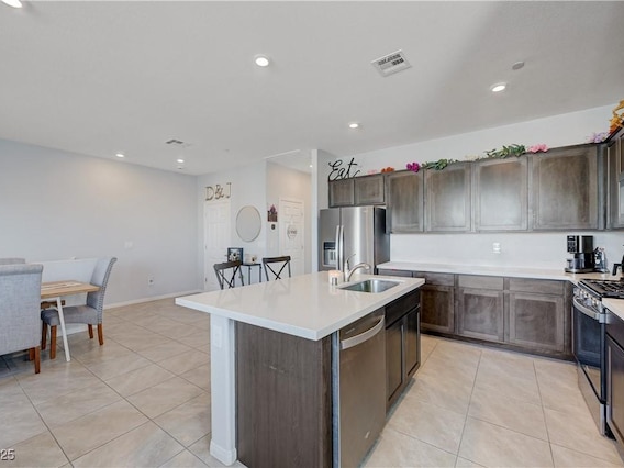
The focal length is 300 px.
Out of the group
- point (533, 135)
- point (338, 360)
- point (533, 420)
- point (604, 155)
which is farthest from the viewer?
point (533, 135)

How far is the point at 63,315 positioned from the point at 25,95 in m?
2.29

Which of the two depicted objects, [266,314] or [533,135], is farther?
[533,135]

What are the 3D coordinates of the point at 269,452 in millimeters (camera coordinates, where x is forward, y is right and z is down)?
(1570, -226, 1154)

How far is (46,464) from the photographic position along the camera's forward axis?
1697 mm

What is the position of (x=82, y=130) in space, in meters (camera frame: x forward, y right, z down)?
(3.82, -3.00, -1.36)

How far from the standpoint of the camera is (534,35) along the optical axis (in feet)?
6.90

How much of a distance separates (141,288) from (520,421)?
6.03 meters

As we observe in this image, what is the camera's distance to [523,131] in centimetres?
374

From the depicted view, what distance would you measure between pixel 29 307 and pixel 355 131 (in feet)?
13.1

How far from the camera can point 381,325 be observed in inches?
73.3

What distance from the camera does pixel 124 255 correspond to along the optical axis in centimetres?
550

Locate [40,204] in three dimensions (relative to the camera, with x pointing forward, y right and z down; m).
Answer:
(4.50, -4.22, -0.45)

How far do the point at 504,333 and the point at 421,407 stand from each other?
1.64 m

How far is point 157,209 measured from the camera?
6060 millimetres

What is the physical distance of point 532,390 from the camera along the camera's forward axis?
254 centimetres

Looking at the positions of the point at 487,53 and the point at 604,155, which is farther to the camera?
the point at 604,155

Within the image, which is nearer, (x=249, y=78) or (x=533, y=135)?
(x=249, y=78)

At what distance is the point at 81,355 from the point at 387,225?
4064 mm

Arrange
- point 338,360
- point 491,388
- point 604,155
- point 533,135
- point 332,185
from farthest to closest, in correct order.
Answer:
point 332,185 > point 533,135 > point 604,155 > point 491,388 > point 338,360

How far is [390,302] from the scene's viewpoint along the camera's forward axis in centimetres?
202

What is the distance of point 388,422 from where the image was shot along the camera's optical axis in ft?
6.93

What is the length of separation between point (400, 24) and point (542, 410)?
2932mm
